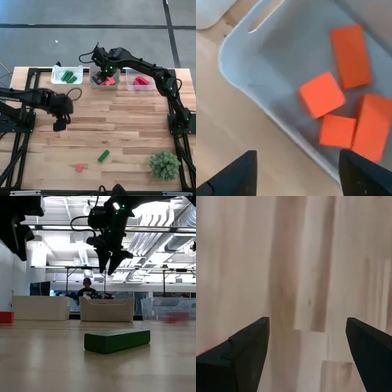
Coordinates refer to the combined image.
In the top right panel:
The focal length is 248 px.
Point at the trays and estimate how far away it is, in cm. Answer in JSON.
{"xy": [257, 78], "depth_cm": 26.4}
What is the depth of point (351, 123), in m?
0.232
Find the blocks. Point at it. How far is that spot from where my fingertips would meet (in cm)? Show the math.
Where the fingertips would meet: at (300, 160), depth ≈ 10.9 cm
Blocks: at (349, 55), depth ≈ 24.7 cm
Ahead = object depth - fingertip depth = 24.7 - 10.9 = 13.8 cm
Right of the fingertips ≈ 6.2 cm
Down from the fingertips ≈ -8.0 cm
Straight-line distance = √(ahead² + right² + down²) = √(13.8² + 6.2² + (-8.0)²) = 17.1 cm
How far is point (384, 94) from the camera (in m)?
0.261
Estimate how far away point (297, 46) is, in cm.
26.3
